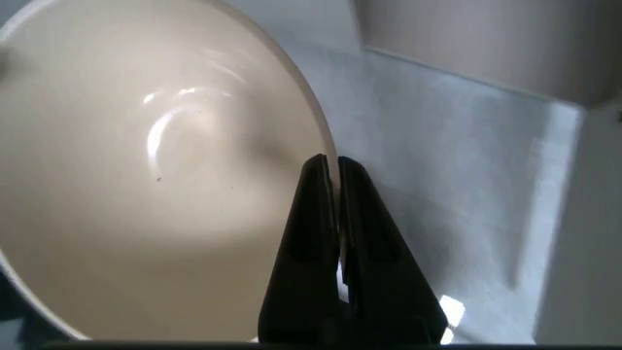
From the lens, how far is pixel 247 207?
0.167m

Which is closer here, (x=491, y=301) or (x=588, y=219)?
(x=588, y=219)

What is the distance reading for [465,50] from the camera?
52.9cm

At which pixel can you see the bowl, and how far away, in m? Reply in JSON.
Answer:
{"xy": [146, 166], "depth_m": 0.173}

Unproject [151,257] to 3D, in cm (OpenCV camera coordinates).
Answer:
(-8.3, 4.4, 16.6)

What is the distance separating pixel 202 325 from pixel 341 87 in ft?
2.077

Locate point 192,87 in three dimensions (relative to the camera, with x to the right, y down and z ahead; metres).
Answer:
(-0.058, -0.043, 0.158)

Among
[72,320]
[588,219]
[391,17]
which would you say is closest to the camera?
[72,320]

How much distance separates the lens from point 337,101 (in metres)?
0.713

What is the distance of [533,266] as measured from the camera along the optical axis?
617mm

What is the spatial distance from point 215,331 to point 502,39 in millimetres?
589

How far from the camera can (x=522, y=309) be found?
2.042 feet

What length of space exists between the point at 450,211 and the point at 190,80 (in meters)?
0.620

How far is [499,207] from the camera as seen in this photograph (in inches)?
24.74

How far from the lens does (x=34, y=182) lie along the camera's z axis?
14.7 cm

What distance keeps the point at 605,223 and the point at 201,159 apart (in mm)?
455

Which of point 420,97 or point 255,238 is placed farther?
point 420,97

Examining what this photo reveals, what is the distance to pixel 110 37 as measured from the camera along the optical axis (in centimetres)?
13.6
